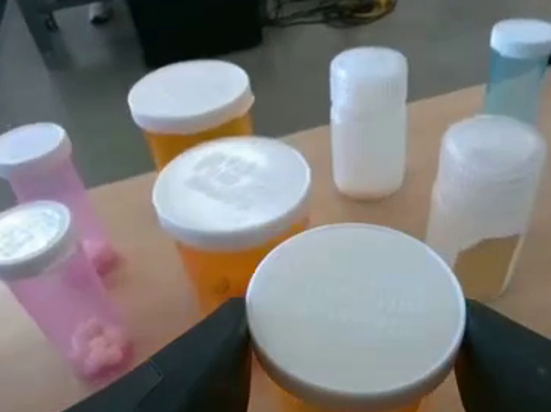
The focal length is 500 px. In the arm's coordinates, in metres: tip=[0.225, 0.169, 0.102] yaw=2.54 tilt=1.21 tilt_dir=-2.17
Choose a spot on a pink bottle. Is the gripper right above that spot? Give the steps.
Pink bottle: at (31, 153)
Going straight down, the gripper lands at: (353, 321)
Gap right in the image ≈ -0.108 m
Gap up in the image ≈ 0.078 m
Image right, in the arm's axes = (cos(yaw), sin(yaw)) = (cos(2.54), sin(2.54)) = (-0.824, 0.566)
Image up, in the arm's axes = (-sin(yaw), cos(yaw)) = (-0.566, -0.824)
Move = gap right × image right + gap up × image up = -0.108 × (-0.824, 0.566) + 0.078 × (-0.566, -0.824) = (0.045, -0.125) m
Goal = tip + move = (0.225, 0.169) + (0.045, -0.125) = (0.270, 0.044) m
Distance to move = √(0.045² + (-0.125)²) = 0.133 m
Lined up (within 0.02 m)? 0.133 ≥ 0.02, so no
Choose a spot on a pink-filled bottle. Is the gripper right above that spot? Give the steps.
Pink-filled bottle: at (26, 244)
Going straight down, the gripper lands at: (353, 321)
Gap right in the image ≈ -0.087 m
Gap up in the image ≈ 0.028 m
Image right, in the arm's axes = (cos(yaw), sin(yaw)) = (cos(2.54), sin(2.54)) = (-0.824, 0.566)
Image up, in the arm's axes = (-sin(yaw), cos(yaw)) = (-0.566, -0.824)
Move = gap right × image right + gap up × image up = -0.087 × (-0.824, 0.566) + 0.028 × (-0.566, -0.824) = (0.056, -0.072) m
Goal = tip + move = (0.225, 0.169) + (0.056, -0.072) = (0.281, 0.097) m
Distance to move = √(0.056² + (-0.072)²) = 0.091 m
Lined up (within 0.02 m)? 0.091 ≥ 0.02, so no
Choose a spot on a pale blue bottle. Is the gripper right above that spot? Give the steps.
Pale blue bottle: at (522, 37)
Going straight down, the gripper lands at: (353, 321)
Gap right in the image ≈ 0.080 m
Gap up in the image ≈ 0.143 m
Image right, in the arm's axes = (cos(yaw), sin(yaw)) = (cos(2.54), sin(2.54)) = (-0.824, 0.566)
Image up, in the arm's axes = (-sin(yaw), cos(yaw)) = (-0.566, -0.824)
Move = gap right × image right + gap up × image up = 0.080 × (-0.824, 0.566) + 0.143 × (-0.566, -0.824) = (-0.147, -0.073) m
Goal = tip + move = (0.225, 0.169) + (-0.147, -0.073) = (0.078, 0.096) m
Distance to move = √((-0.147)² + (-0.073)²) = 0.164 m
Lined up (within 0.02 m)? 0.164 ≥ 0.02, so no
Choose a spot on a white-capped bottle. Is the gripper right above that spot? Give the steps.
White-capped bottle: at (370, 69)
Going straight down, the gripper lands at: (353, 321)
Gap right in the image ≈ 0.014 m
Gap up in the image ≈ 0.123 m
Image right, in the arm's axes = (cos(yaw), sin(yaw)) = (cos(2.54), sin(2.54)) = (-0.824, 0.566)
Image up, in the arm's axes = (-sin(yaw), cos(yaw)) = (-0.566, -0.824)
Move = gap right × image right + gap up × image up = 0.014 × (-0.824, 0.566) + 0.123 × (-0.566, -0.824) = (-0.081, -0.093) m
Goal = tip + move = (0.225, 0.169) + (-0.081, -0.093) = (0.144, 0.076) m
Distance to move = √((-0.081)² + (-0.093)²) = 0.123 m
Lined up (within 0.02 m)? 0.123 ≥ 0.02, so no
